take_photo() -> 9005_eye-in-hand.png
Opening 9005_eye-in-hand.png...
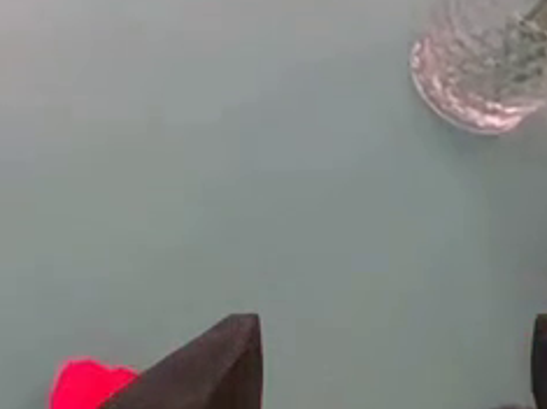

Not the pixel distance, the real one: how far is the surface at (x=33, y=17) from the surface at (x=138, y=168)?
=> 7.5 centimetres.
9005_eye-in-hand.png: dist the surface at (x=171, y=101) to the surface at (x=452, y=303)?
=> 13.5 centimetres.
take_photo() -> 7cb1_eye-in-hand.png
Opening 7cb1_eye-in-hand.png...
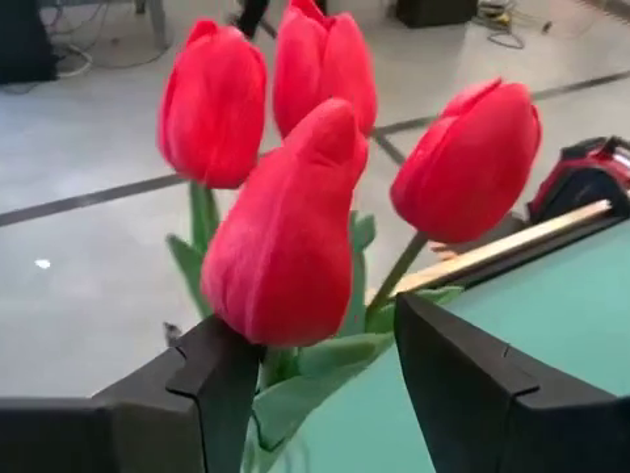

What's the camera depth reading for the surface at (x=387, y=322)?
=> 15.5 centimetres.
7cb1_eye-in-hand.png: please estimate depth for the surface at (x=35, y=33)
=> 215.9 centimetres.
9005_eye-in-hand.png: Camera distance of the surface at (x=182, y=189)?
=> 28.2 centimetres.
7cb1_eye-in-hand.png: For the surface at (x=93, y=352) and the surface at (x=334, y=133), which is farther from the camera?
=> The surface at (x=93, y=352).
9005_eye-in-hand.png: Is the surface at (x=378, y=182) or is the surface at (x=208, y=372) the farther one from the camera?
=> The surface at (x=378, y=182).
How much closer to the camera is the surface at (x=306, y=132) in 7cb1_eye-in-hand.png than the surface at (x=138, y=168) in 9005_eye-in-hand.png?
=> 20.2 centimetres.
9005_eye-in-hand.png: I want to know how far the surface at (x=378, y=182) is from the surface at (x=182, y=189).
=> 7.9 centimetres.
